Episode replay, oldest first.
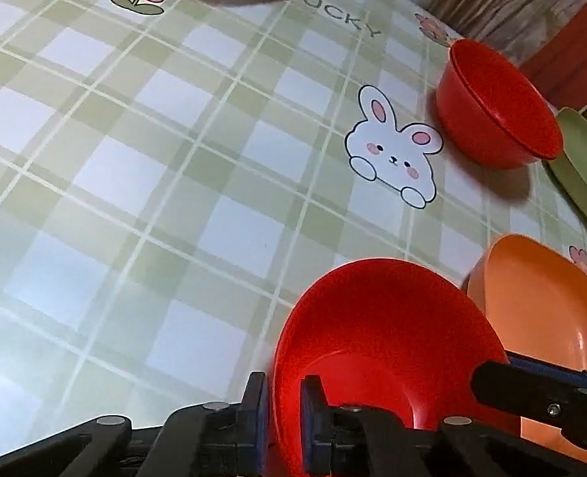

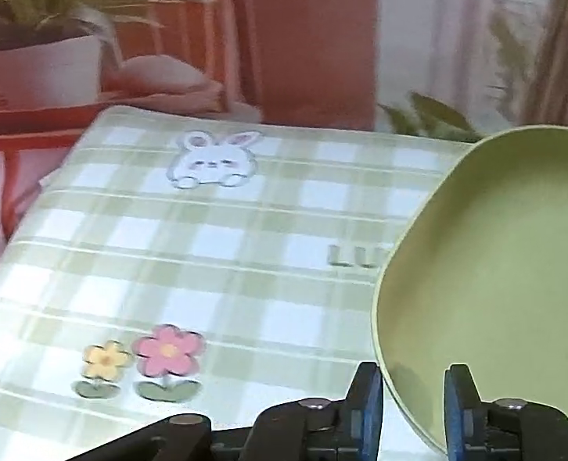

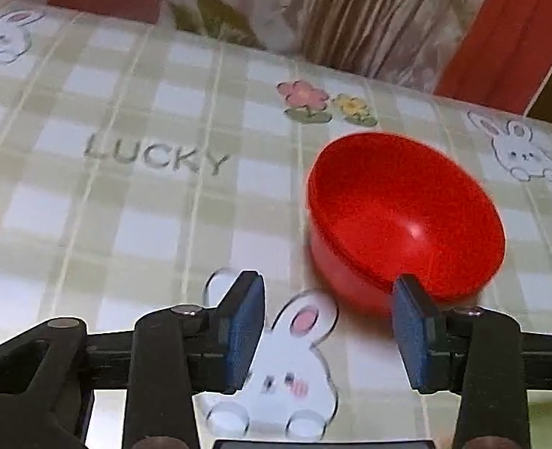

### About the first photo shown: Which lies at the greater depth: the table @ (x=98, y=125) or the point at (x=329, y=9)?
The point at (x=329, y=9).

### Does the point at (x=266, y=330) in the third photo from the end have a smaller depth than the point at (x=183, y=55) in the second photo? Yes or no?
Yes.

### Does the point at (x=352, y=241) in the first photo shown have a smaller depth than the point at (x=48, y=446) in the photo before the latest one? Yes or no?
Yes.

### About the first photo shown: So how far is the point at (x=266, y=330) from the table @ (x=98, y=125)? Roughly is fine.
5 inches.

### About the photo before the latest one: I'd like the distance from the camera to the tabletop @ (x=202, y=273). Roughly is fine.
15 inches.

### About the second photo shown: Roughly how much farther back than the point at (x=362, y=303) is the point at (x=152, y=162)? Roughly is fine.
5 inches.

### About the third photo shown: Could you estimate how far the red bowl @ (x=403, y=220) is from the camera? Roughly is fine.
14 inches.

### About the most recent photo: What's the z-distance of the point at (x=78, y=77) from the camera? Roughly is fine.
15 inches.

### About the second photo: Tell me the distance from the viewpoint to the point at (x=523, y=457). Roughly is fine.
3 inches.

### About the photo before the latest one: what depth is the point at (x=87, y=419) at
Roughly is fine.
12 inches.

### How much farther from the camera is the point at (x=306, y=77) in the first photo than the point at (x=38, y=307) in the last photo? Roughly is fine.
2 inches.

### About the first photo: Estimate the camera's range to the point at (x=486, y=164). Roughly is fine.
13 inches.

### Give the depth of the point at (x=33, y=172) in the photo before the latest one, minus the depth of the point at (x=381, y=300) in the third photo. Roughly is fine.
14 inches.

